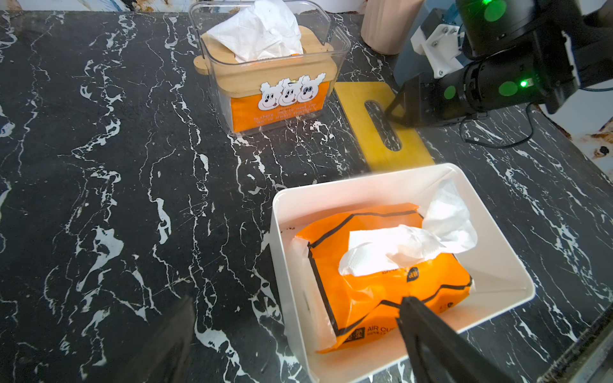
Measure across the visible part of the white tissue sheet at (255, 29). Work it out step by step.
Actual size ≈ 10.9 cm
Endpoints: (210, 36), (297, 24)
Size in pixels = sqrt((297 - 210)^2 + (36 - 24)^2) = 88 px
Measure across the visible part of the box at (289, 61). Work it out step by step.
Actual size ≈ 18.3 cm
Endpoints: (198, 71), (345, 56)
Size in pixels = sqrt((345 - 198)^2 + (71 - 56)^2) = 148 px
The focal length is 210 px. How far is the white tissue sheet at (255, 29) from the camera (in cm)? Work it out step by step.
Distance from the camera = focal length * actual size / size in pixels = 210 * 10.9 / 88 = 26.0 cm
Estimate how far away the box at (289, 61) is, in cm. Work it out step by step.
Distance from the camera = focal length * actual size / size in pixels = 210 * 18.3 / 148 = 26.0 cm
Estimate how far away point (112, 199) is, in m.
0.23
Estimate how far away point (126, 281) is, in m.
0.20
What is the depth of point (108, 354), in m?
0.18
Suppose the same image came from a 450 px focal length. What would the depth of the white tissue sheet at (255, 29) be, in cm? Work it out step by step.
Distance from the camera = focal length * actual size / size in pixels = 450 * 10.9 / 88 = 55.7 cm
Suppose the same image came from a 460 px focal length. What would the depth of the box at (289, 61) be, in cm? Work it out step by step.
Distance from the camera = focal length * actual size / size in pixels = 460 * 18.3 / 148 = 56.9 cm
